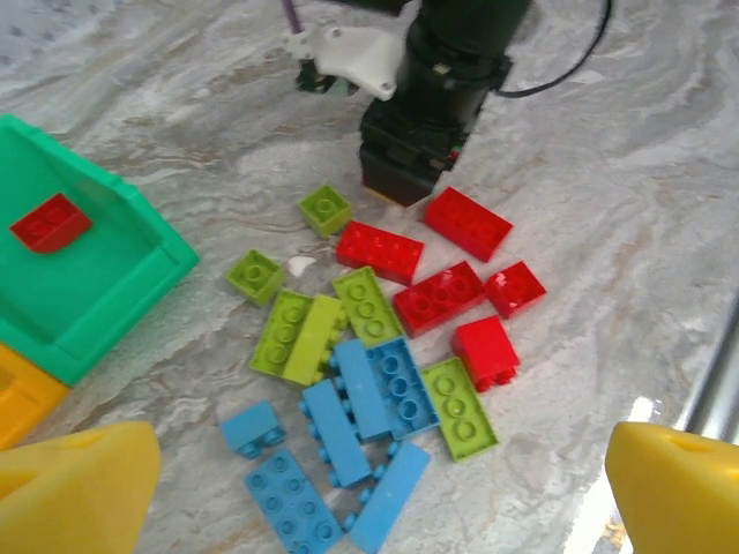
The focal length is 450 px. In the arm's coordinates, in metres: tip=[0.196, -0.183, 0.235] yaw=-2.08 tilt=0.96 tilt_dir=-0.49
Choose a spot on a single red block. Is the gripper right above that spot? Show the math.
Single red block: pixel (50, 222)
Spot straight below the gripper: (389, 501)
Gap right in the image ≈ -0.272 m
Gap up in the image ≈ 0.200 m
Image right, in the arm's axes = (cos(yaw), sin(yaw)) = (cos(-2.08), sin(-2.08)) = (-0.487, -0.873)
Image up, in the arm's axes = (-sin(yaw), cos(yaw)) = (0.873, -0.487)
Move = gap right × image right + gap up × image up = -0.272 × (-0.487, -0.873) + 0.200 × (0.873, -0.487) = (0.307, 0.140) m
Goal = tip + move = (0.196, -0.183) + (0.307, 0.140) = (0.503, -0.043) m
Length of the move = √(0.307² + 0.140²) = 0.337 m
Lined up (within 0.02 m)? 0.337 ≥ 0.02, so no
